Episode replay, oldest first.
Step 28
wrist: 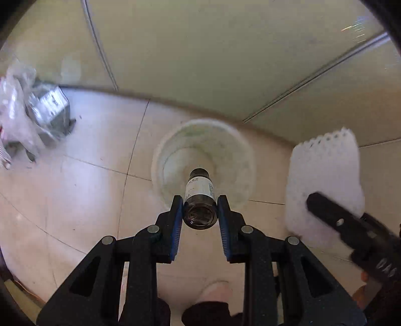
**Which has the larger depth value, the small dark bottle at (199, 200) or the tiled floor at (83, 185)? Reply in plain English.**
The tiled floor is the farther one.

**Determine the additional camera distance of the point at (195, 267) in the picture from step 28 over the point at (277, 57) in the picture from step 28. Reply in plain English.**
The point at (195, 267) in the picture from step 28 is farther by 18.8 centimeters.

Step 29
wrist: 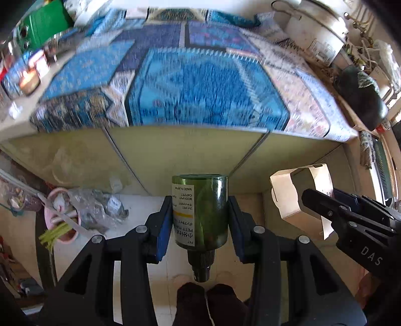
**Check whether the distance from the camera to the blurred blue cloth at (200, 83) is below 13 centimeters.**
no

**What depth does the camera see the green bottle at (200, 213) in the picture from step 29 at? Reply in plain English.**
9.2 centimeters.

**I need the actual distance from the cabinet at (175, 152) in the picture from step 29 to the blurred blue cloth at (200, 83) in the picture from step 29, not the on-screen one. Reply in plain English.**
Straight line: 22.2 centimeters.

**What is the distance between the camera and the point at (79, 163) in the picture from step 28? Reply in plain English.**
About 32.3 centimeters from the camera.

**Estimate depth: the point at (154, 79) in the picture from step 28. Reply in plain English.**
Maybe 34.6 centimeters.

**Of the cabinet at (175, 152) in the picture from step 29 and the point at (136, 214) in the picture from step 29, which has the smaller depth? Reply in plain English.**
The cabinet at (175, 152) in the picture from step 29 is nearer the lens.

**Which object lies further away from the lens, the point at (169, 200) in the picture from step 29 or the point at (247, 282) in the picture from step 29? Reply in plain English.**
The point at (247, 282) in the picture from step 29 is the farther one.

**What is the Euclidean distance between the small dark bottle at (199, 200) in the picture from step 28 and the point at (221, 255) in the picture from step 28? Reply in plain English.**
That's roughly 39.8 centimeters.

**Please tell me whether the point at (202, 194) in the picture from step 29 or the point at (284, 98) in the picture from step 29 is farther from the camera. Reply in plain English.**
I think the point at (284, 98) in the picture from step 29.

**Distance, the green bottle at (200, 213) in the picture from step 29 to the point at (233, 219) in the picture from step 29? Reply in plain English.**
That's roughly 2.0 centimeters.

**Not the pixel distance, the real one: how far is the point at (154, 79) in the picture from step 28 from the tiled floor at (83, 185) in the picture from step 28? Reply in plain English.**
Just about 34.1 centimeters.

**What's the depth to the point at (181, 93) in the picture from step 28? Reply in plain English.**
It's 38.9 centimeters away.

